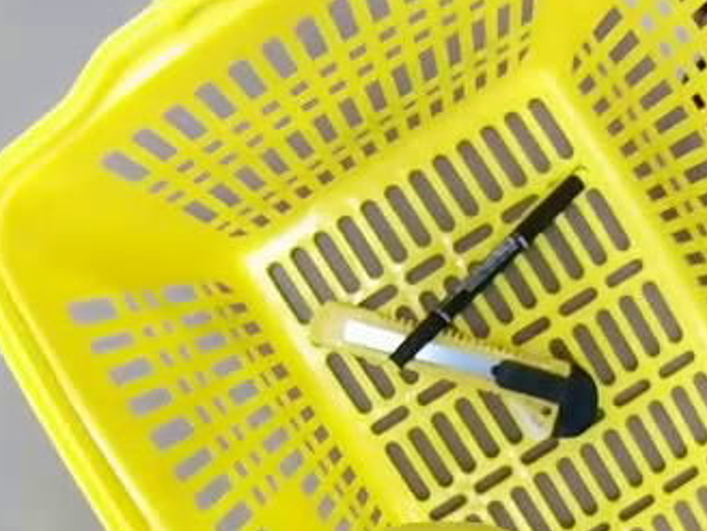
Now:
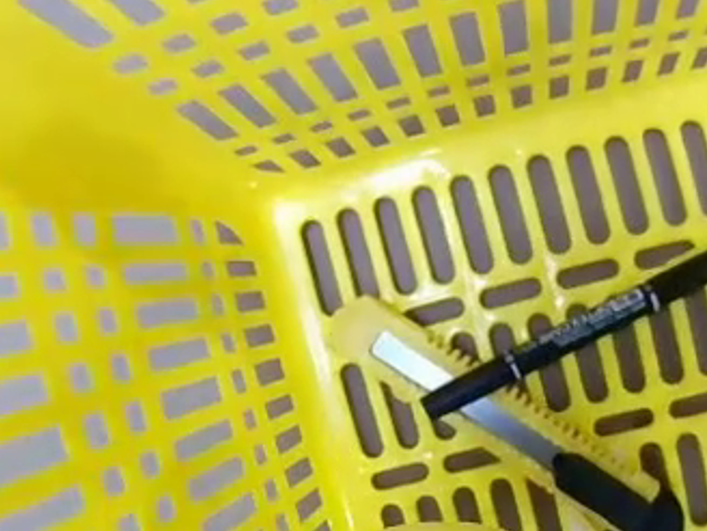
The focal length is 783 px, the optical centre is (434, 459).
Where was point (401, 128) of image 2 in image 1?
[319, 181]
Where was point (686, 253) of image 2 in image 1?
[534, 202]
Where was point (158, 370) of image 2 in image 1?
[220, 377]
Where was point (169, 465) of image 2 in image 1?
[248, 432]
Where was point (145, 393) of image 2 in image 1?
[219, 392]
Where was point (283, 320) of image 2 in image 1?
[275, 336]
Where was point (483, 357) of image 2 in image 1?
[421, 317]
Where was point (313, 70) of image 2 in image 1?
[263, 160]
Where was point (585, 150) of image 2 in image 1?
[444, 156]
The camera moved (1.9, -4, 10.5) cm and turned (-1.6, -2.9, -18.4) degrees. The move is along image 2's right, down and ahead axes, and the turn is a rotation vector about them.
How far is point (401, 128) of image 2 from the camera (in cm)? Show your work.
Same point in image 1: (319, 181)
Lens distortion: too large to triangulate
Depth by eye ≈ 23.4 cm
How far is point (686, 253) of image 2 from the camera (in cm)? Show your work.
Same point in image 1: (534, 202)
Lens distortion: too large to triangulate
Depth by eye ≈ 25.4 cm
